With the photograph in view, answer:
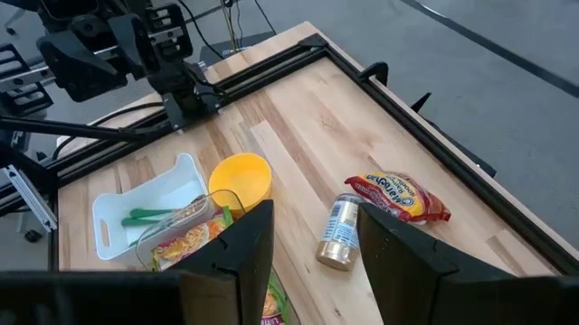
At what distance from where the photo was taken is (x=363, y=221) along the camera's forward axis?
0.097 metres

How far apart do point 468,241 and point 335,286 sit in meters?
0.220

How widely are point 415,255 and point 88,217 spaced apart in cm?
71.5

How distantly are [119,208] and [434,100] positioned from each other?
171.6 cm

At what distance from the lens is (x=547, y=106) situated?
1568 mm

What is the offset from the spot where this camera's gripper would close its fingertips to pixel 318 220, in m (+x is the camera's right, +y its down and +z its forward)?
(0.040, 0.082, 0.411)

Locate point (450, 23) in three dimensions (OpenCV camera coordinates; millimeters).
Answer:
(1156, -1009, 2089)

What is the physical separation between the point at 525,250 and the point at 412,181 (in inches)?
7.40

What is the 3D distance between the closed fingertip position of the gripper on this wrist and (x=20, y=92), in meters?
0.311

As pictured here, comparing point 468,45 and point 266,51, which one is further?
point 468,45

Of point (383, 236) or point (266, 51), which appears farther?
point (266, 51)

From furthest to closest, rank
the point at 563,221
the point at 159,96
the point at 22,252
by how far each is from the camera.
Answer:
1. the point at 22,252
2. the point at 563,221
3. the point at 159,96

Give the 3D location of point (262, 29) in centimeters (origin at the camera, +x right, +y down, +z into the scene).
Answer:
(-22.2, -110.1, 238.4)

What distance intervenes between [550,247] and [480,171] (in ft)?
0.473

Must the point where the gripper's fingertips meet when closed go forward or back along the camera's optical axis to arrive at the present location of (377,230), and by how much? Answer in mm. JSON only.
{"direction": "back", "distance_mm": 24}

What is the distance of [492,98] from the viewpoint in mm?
1658

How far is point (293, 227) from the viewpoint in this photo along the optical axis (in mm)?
521

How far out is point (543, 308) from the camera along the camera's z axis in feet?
0.122

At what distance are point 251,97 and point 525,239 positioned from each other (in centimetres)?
60.7

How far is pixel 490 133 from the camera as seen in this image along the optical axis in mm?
1533

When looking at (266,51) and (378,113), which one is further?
(266,51)

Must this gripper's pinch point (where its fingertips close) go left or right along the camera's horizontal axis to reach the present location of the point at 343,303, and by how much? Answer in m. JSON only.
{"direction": "right", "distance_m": 0.070}

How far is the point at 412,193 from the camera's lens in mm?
449

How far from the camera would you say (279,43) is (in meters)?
0.828

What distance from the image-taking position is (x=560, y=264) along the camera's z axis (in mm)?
414

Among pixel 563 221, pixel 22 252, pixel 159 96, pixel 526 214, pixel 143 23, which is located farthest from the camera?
pixel 22 252

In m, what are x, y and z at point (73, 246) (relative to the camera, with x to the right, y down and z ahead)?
(-0.430, 0.165, 0.578)
